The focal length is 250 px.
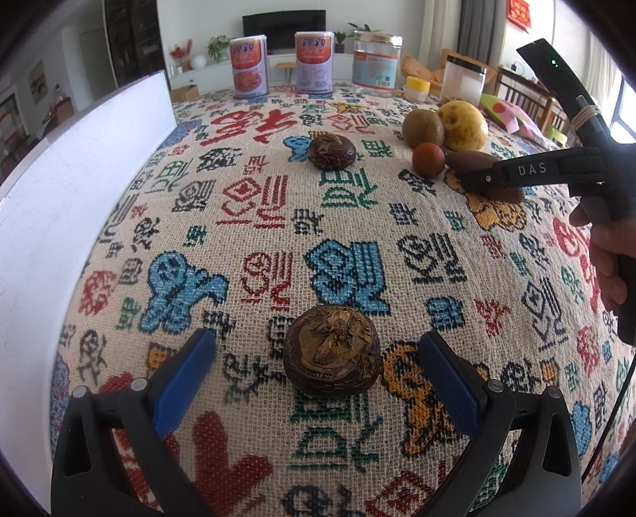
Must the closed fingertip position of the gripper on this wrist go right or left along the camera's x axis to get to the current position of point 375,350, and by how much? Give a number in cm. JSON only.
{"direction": "right", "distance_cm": 2.5}

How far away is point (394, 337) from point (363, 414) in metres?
0.040

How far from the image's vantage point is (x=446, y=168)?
20.8 centimetres

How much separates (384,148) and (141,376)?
27.0cm

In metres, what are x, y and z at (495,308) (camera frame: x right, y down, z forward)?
(0.111, 0.028, 0.118)

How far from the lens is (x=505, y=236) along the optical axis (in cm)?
15.3

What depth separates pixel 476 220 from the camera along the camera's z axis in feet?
0.537

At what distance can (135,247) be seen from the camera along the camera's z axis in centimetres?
14.8

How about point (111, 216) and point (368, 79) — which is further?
point (368, 79)

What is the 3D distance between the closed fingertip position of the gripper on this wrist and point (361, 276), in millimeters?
38

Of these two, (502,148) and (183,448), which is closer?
(183,448)

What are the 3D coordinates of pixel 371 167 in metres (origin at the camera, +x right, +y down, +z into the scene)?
(0.050, -0.085, 0.201)

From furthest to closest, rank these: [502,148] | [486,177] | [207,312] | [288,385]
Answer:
[502,148]
[486,177]
[207,312]
[288,385]

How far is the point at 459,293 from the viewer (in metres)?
0.125

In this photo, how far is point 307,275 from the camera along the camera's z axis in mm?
134

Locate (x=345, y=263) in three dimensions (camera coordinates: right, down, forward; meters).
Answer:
(0.018, 0.000, 0.139)

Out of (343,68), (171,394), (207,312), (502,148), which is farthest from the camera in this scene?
(343,68)

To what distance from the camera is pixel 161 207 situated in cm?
17.3

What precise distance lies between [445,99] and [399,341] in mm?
483

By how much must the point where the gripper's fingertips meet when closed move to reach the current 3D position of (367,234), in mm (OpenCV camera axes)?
(34, -53, 22)

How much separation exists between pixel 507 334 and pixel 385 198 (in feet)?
0.419

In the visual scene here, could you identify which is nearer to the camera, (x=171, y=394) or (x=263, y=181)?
(x=171, y=394)

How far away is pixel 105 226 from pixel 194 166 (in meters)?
0.106

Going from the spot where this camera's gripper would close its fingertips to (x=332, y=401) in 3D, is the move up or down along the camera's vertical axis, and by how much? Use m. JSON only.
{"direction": "down", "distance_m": 0.025}

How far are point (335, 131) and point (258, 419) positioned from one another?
27.1 cm

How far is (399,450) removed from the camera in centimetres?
7.9

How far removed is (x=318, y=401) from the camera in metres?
0.095
